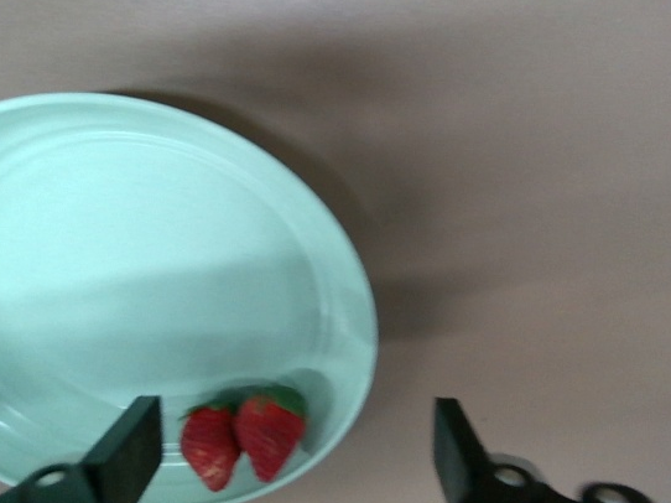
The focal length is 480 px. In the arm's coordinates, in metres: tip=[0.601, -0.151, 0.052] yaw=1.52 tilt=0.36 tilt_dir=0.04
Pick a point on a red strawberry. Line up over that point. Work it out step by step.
Red strawberry: at (271, 420)
Where the gripper would land: (301, 322)
Offset right in the picture ~ -0.014 m
Offset up in the picture ~ -0.034 m
Picture right, in the arm's axes = (cos(yaw), sin(yaw)) = (cos(1.52), sin(1.52)) = (0.051, 0.999)
Picture up, in the arm's axes = (-sin(yaw), cos(yaw)) = (-0.999, 0.051)
Move = offset right * picture right + offset up * picture up = -0.014 * (0.051, 0.999) + (-0.034) * (-0.999, 0.051) = (0.033, -0.016) m
New position = tip + move = (0.601, -0.151) + (0.033, -0.016) = (0.634, -0.167) m
Distance to move = sqrt(0.033**2 + (-0.016)**2) = 0.037 m
Lined up already (within 0.02 m)? 0.037 >= 0.02, so no
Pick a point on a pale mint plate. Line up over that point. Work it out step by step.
Pale mint plate: at (125, 250)
Where the gripper would land: (301, 322)
Offset right in the picture ~ -0.070 m
Offset up in the picture ~ 0.036 m
Picture right, in the arm's axes = (cos(yaw), sin(yaw)) = (cos(1.52), sin(1.52)) = (0.051, 0.999)
Picture up, in the arm's axes = (-sin(yaw), cos(yaw)) = (-0.999, 0.051)
Move = offset right * picture right + offset up * picture up = -0.070 * (0.051, 0.999) + 0.036 * (-0.999, 0.051) = (-0.040, -0.068) m
New position = tip + move = (0.601, -0.151) + (-0.040, -0.068) = (0.561, -0.219) m
Distance to move = sqrt((-0.040)**2 + (-0.068)**2) = 0.079 m
Lined up already (within 0.02 m)? 0.079 >= 0.02, so no
